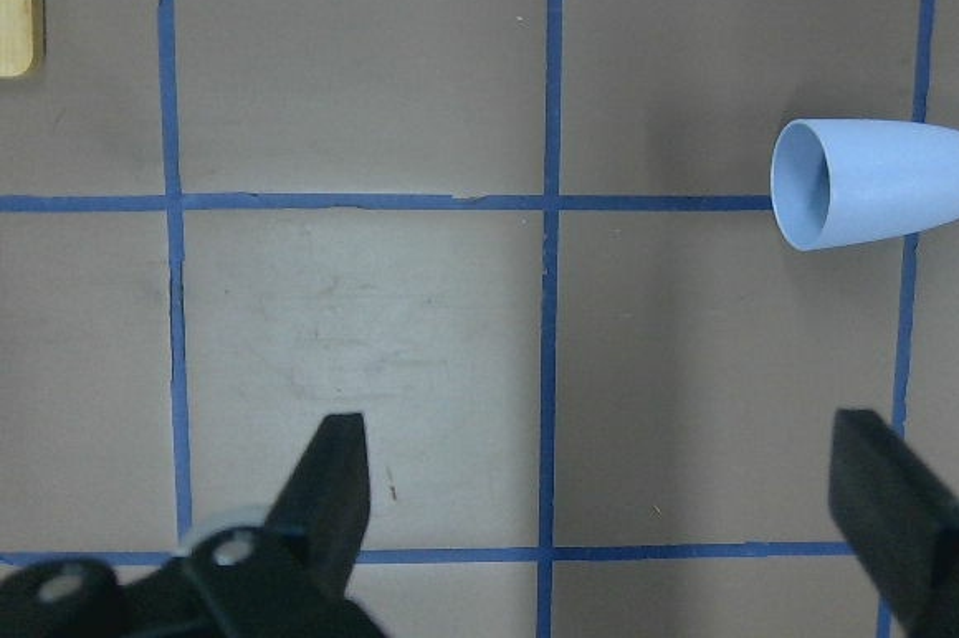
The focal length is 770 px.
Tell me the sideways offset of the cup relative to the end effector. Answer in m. Just about 0.15 m right.
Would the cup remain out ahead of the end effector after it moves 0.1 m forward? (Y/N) Y
